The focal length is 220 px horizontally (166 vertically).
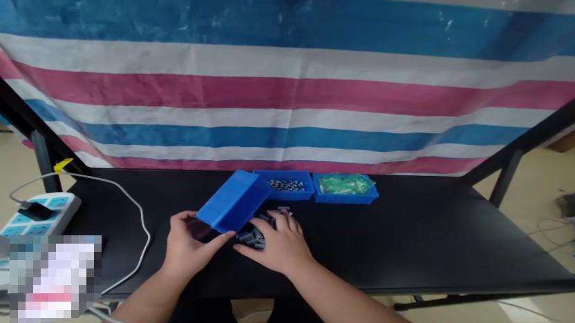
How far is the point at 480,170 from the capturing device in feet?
2.269

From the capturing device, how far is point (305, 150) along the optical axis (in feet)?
1.887

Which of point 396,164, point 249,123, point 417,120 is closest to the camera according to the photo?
point 249,123

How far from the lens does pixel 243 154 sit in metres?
0.556

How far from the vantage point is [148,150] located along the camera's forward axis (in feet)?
1.676

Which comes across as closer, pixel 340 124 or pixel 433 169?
pixel 340 124

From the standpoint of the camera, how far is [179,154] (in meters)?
0.532

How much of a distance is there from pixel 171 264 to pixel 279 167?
1.298 ft

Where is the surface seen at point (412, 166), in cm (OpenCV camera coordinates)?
(39.1, 2.7, 73.2)

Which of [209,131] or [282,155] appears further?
[282,155]

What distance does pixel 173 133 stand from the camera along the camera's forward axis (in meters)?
0.481

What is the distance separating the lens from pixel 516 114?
580 millimetres

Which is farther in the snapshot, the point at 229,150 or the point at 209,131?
the point at 229,150

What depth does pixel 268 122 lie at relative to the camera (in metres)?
0.483

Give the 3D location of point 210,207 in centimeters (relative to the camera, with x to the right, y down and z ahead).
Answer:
(-13.3, 10.5, 34.9)

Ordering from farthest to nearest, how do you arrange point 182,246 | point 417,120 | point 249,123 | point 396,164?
point 396,164, point 417,120, point 249,123, point 182,246

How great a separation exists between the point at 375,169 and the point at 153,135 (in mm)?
622

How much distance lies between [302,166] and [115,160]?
0.513 m

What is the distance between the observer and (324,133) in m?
0.538

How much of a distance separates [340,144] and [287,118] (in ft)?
0.551

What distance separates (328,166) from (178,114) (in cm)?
42.4

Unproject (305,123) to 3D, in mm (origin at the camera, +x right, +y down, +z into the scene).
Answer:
(38, -107, 503)

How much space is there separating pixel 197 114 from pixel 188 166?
0.208 m
